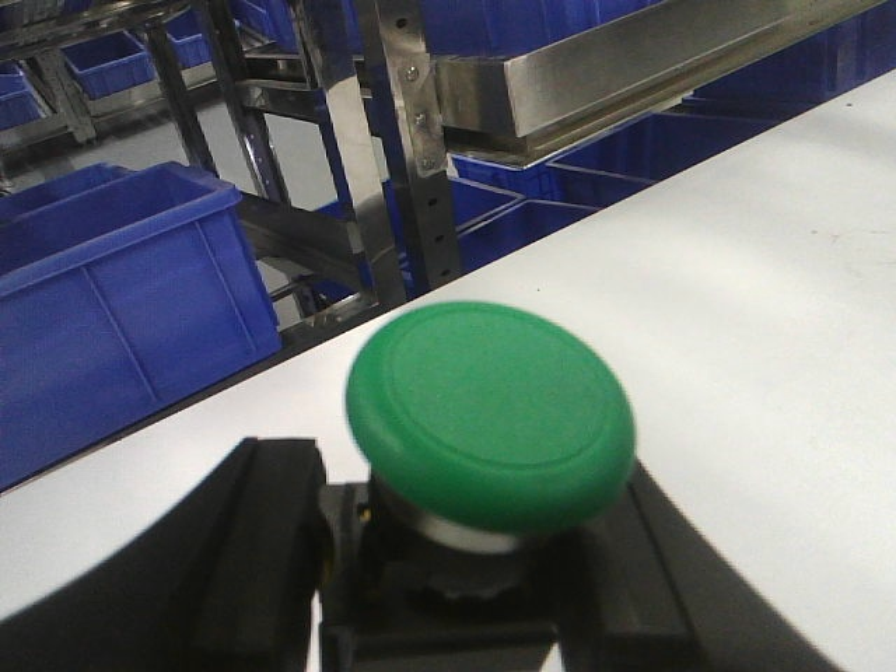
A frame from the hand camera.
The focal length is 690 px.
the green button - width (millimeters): 37
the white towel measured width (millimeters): not in frame
